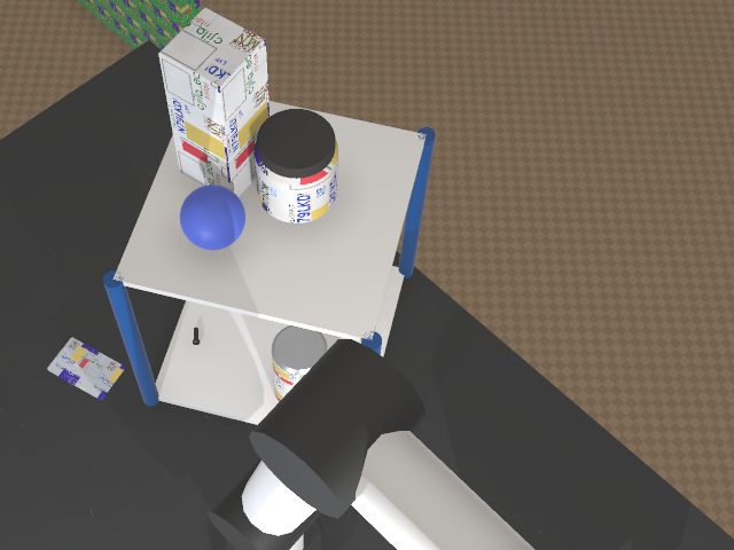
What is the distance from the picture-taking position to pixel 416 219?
133.2cm

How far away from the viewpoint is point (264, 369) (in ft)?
4.507

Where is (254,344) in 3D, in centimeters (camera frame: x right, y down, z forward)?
(-14.6, 9.0, 139.1)

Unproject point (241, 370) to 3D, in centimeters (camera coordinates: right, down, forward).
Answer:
(-16.1, 12.2, 137.1)

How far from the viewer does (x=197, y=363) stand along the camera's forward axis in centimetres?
137.3

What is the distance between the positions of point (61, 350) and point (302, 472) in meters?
0.717

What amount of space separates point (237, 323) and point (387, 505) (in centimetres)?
68.2

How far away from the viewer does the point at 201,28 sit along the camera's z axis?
101.1 centimetres

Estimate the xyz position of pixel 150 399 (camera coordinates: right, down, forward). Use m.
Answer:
(-0.269, 0.155, 1.332)

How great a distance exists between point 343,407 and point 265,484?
212mm

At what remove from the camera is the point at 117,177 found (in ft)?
4.992

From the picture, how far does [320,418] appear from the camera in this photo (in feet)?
2.464

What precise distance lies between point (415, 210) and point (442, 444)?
0.293 m

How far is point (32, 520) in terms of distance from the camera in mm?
1271

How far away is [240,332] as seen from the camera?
4.587 ft

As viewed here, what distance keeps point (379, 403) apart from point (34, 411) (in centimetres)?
72.0

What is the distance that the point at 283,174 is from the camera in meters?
1.058

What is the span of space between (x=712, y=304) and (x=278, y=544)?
68.11 inches
